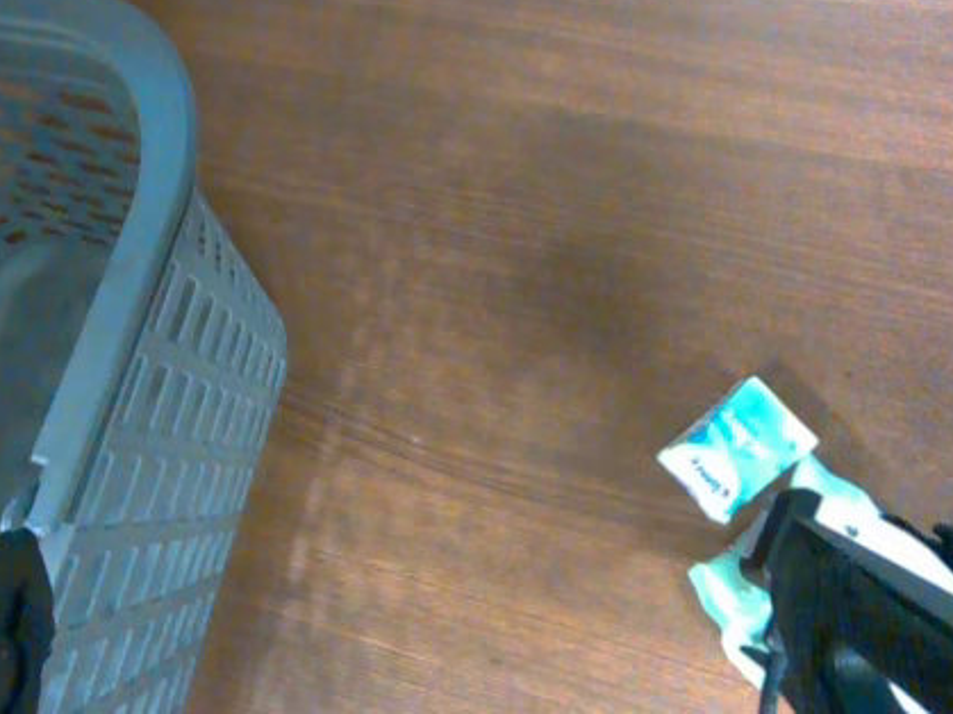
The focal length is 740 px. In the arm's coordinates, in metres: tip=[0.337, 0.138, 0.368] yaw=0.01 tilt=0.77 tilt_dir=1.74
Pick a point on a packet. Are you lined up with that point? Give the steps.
Packet: pixel (728, 455)
Going straight down, the gripper lands at: (507, 542)
Gap right in the image ≈ 0.127 m
Gap up in the image ≈ 0.048 m
Image right, in the arm's axes = (cos(yaw), sin(yaw)) = (cos(0.01), sin(0.01)) = (1.000, 0.010)
Image up, in the arm's axes = (-sin(yaw), cos(yaw)) = (-0.010, 1.000)
Move = gap right * image right + gap up * image up = 0.127 * (1.000, 0.010) + 0.048 * (-0.010, 1.000) = (0.127, 0.049) m
New position = tip + move = (0.337, 0.138) + (0.127, 0.049) = (0.464, 0.187) m
Distance to move = sqrt(0.127^2 + 0.049^2) = 0.136 m
Lined up (within 0.02 m)? 0.136 >= 0.02, so no
